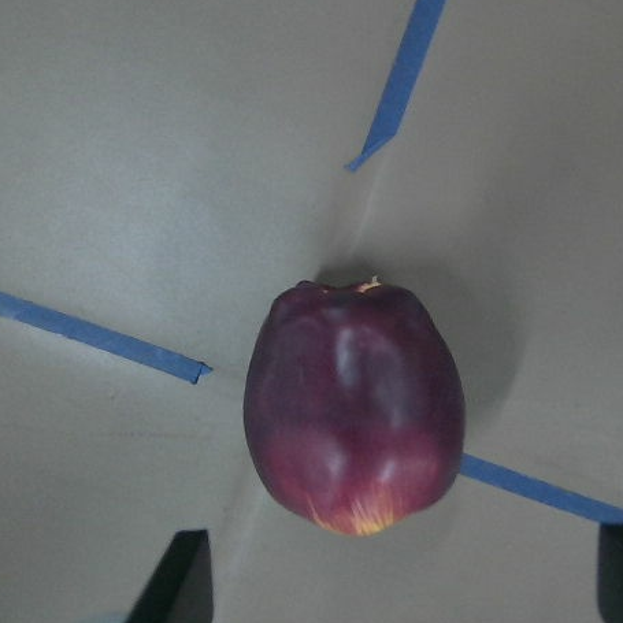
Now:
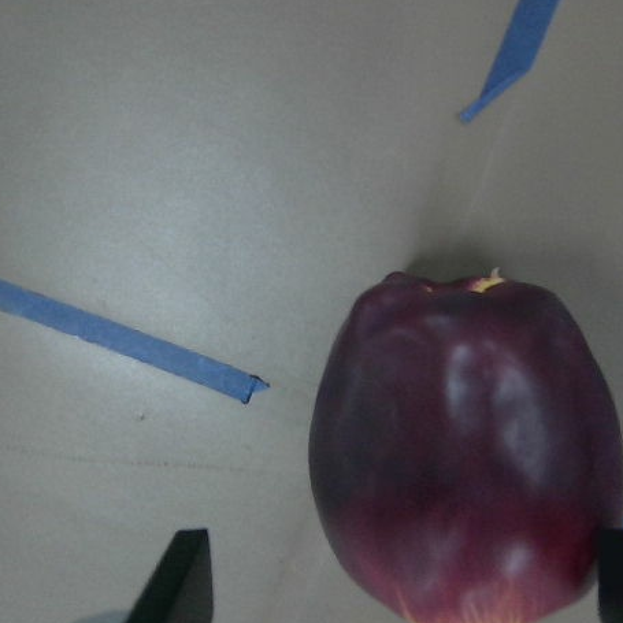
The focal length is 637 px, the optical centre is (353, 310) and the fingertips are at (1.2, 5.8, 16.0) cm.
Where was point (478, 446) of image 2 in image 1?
[358, 395]
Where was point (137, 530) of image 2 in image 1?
[109, 489]
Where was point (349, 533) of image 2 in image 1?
[274, 464]
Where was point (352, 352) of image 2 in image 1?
[271, 337]
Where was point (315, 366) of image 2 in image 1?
[247, 353]
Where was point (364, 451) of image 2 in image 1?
[282, 405]
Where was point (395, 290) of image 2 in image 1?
[301, 293]
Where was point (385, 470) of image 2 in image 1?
[296, 417]
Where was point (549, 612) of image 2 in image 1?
[412, 508]
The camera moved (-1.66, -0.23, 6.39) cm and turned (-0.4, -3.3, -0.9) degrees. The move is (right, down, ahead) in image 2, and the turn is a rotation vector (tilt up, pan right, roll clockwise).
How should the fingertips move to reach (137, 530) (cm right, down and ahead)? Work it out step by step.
In image 1: (109, 489)
Lens distortion: small
Without the rotation = (109, 489) rotated by (0.4, 3.3, 0.9) degrees = (148, 477)
Parallax in y = 477 - 530 = -53 px
Pixels from centre = 477 - 310 = 167 px
Depth = (focal length * move down - pixels from centre * move ahead) / parallax = (637 * (-0.23) - 167 * 6.39) / (-53) = (-146.51 - 1067.13) / (-53) = -1213.64 / (-53) = 22.9 cm
Right of the camera = (x - centre x) * depth / focal length = (137 - 353) * 22.9 / 637 = -7.8 cm
Down from the camera = (y - centre y) * depth / focal length = (530 - 310) * 22.9 / 637 = 7.9 cm
Offset = (right, down, depth) - fingertips = (-7.8, 7.9, 22.9) - (1.2, 5.8, 16.0) = (-9.0, 2.1, 6.9) cm
Between the fingers? no
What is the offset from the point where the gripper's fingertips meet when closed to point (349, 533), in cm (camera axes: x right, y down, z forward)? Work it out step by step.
In image 1: (274, 464)
Lens distortion: small
Without the rotation = (274, 464) rotated by (0.4, 3.3, 0.9) degrees = (309, 457)
Parallax in y = 457 - 533 = -76 px
Pixels from centre = 457 - 310 = 147 px
Depth = (focal length * move down - pixels from centre * move ahead) / parallax = (637 * (-0.23) - 147 * 6.39) / (-76) = (-146.51 - 939.33) / (-76) = -1085.84 / (-76) = 14.3 cm
Right of the camera = (x - centre x) * depth / focal length = (349 - 353) * 14.3 / 637 = -0.1 cm
Down from the camera = (y - centre y) * depth / focal length = (533 - 310) * 14.3 / 637 = 5.0 cm
Offset = (right, down, depth) - fingertips = (-0.1, 5.0, 14.3) - (1.2, 5.8, 16.0) = (-1.3, -0.8, -1.7) cm
Between the fingers? yes
